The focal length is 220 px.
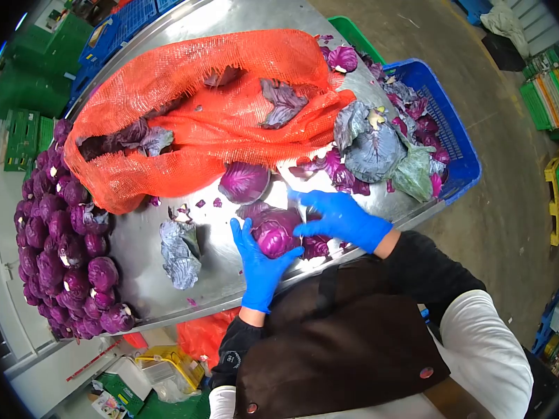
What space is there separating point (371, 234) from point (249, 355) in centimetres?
26.3

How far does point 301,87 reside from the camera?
1.621ft

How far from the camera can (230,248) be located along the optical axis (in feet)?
1.81

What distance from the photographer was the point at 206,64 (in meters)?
0.37

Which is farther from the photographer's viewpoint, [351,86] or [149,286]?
[149,286]

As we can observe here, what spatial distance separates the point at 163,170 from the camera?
0.46 meters

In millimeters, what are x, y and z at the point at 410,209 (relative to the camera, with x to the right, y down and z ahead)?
(338, 1, 480)

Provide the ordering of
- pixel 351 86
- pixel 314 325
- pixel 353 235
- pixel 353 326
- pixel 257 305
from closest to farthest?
pixel 353 326 < pixel 314 325 < pixel 353 235 < pixel 257 305 < pixel 351 86

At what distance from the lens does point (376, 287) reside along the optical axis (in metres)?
0.35

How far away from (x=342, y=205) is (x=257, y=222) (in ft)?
0.55

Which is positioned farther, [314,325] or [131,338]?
[131,338]

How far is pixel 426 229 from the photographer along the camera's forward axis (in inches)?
51.63

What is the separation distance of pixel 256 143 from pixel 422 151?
365 mm

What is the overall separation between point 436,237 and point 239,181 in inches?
64.06

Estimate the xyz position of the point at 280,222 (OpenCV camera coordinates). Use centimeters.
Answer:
(0.2, 2.4, 41.0)

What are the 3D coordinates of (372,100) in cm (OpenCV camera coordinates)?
(24.5, -29.3, 47.7)

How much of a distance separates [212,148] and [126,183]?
0.841ft

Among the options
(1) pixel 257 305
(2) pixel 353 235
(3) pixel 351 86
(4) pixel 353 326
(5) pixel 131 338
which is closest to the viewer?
(4) pixel 353 326

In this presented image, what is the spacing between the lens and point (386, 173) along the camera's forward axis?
16.23 inches

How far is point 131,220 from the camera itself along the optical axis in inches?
24.26

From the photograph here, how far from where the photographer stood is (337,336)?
22.4 cm

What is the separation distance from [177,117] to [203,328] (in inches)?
52.59

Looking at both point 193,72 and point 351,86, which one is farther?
point 351,86
